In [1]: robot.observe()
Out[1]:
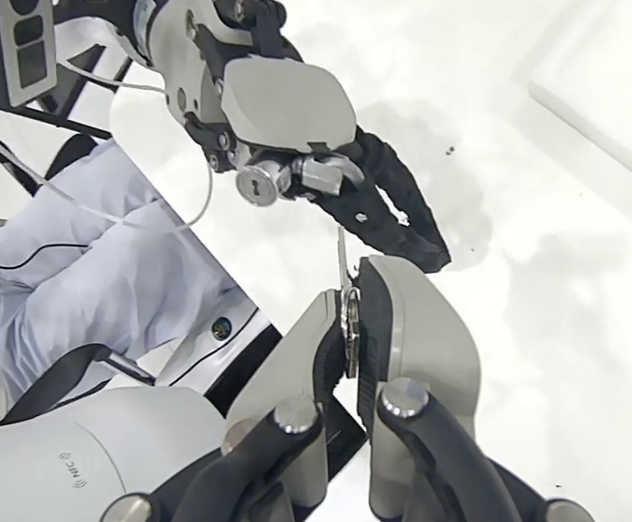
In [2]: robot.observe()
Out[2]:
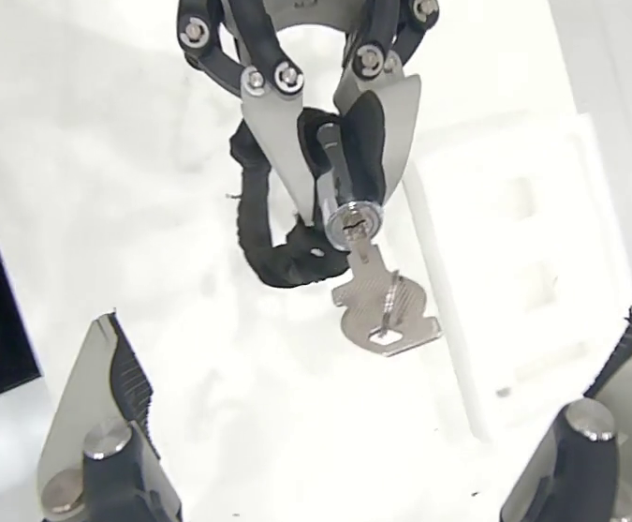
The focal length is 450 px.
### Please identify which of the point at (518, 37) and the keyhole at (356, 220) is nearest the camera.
The keyhole at (356, 220).

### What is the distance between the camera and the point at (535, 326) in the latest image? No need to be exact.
439 mm.

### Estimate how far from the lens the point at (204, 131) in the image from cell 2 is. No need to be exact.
438 mm.

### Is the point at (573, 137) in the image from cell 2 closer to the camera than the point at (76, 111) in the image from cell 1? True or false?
True.

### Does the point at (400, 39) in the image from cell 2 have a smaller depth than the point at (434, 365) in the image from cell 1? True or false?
False.

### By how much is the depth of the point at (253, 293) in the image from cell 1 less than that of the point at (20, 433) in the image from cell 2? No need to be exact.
88 mm.

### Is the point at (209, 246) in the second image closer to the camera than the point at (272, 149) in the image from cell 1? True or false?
False.

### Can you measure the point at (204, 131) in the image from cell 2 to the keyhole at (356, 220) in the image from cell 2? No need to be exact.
333 mm.

